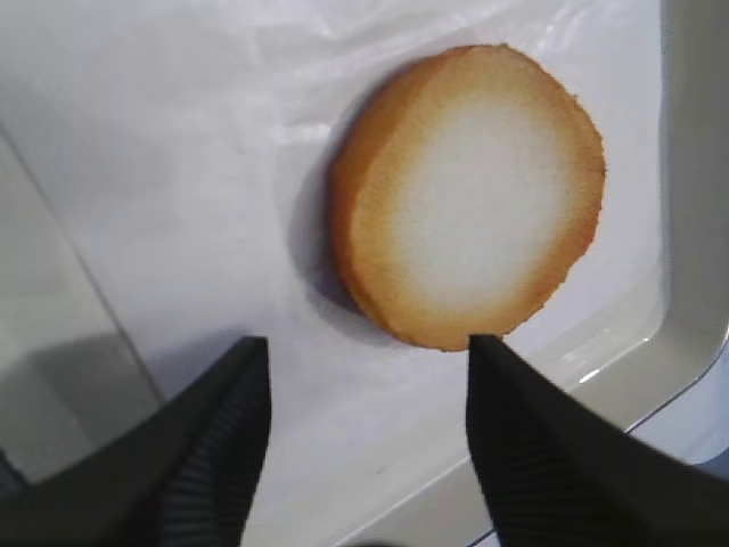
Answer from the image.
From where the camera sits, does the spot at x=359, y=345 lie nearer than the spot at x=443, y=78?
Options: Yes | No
No
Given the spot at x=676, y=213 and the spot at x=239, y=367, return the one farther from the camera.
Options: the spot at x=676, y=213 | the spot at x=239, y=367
the spot at x=676, y=213
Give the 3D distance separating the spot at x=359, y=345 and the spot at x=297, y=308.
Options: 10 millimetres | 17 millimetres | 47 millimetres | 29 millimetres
29 millimetres
